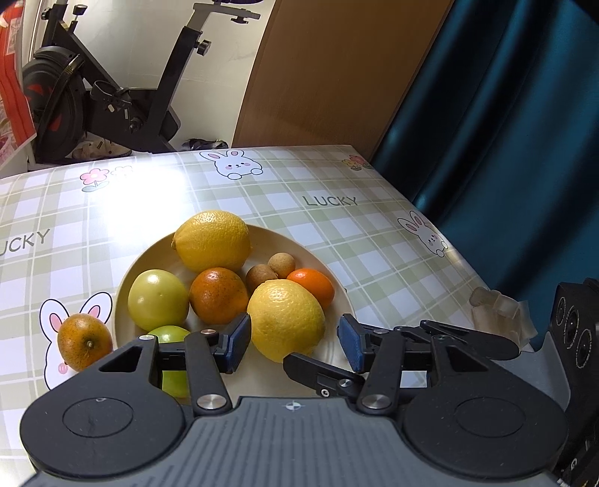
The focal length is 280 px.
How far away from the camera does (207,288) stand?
188 mm

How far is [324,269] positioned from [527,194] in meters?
0.369

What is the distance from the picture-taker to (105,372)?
0.208 ft

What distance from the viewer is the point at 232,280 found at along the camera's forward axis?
197 mm

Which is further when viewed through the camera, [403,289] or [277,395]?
[403,289]

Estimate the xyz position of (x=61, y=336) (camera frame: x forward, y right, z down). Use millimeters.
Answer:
(128, -149, 54)

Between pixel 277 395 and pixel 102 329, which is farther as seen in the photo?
pixel 277 395

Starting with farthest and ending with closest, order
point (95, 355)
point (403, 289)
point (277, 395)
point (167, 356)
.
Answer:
point (403, 289), point (277, 395), point (95, 355), point (167, 356)

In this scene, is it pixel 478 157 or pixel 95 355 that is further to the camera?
pixel 478 157

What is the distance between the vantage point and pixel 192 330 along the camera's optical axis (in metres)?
0.201

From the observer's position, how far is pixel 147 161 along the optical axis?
0.326m

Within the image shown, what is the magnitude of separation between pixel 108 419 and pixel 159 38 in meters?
1.243

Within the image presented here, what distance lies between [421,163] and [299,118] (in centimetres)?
26.9

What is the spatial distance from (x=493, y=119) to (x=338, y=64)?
310mm

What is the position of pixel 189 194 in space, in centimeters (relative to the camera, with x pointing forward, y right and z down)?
(30.7, -12.1, -6.8)

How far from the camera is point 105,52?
741mm

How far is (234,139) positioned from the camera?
22.23 inches

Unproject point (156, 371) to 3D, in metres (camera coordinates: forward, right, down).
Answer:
(0.078, -0.045, 0.038)

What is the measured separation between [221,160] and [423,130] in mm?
402

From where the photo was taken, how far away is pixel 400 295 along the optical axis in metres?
0.301

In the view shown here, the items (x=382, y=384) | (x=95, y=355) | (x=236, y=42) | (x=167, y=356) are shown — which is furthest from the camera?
(x=236, y=42)

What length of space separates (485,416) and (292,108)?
575 mm

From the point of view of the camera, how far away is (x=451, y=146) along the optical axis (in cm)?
44.9
